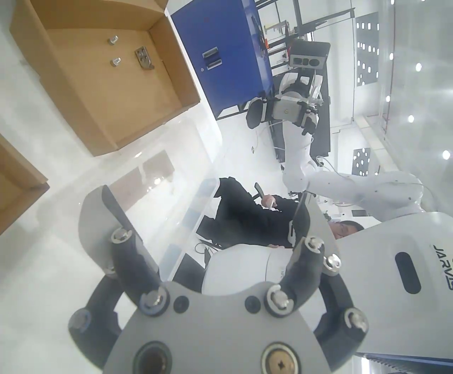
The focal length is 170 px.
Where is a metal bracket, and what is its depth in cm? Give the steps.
Pixel: (144, 57)
Edges: (139, 48), (148, 69)
Apparent size = √((148 − 139)² + (69 − 48)²) = 23 px
Real size ≈ 4.8 cm
Depth = focal length × real size / apparent size = 170 × 4.8 / 23 = 35.5 cm
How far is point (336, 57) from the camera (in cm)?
483.7
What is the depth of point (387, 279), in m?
0.265
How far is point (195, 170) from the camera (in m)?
0.545
